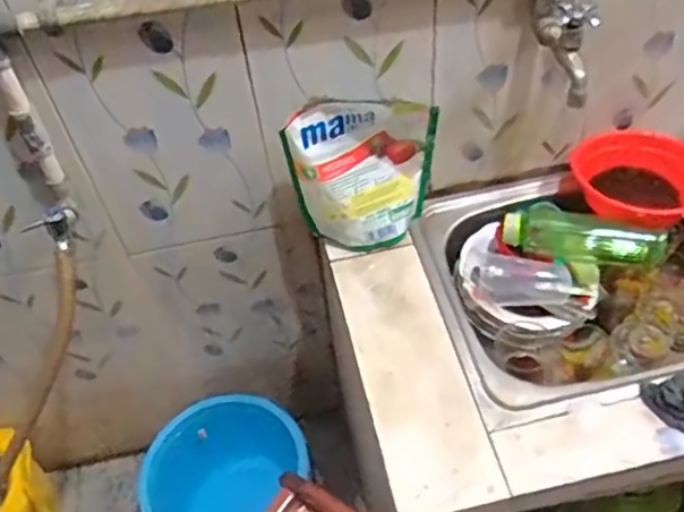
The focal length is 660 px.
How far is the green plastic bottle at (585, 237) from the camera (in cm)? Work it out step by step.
Opposite edges: (502, 220), (668, 254)
Actual size ≈ 24.6 cm
Apparent size = √((668 - 502)² + (254 - 220)²) = 169 px
Depth = focal length · actual size / apparent size = 660 · 24.6 / 169 = 96.1 cm
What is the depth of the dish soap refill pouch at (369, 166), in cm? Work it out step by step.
Opposite edges: (279, 133), (436, 133)
Actual size ≈ 21.7 cm
Apparent size = 436 - 279 = 157 px
Depth = focal length · actual size / apparent size = 660 · 21.7 / 157 = 91.2 cm
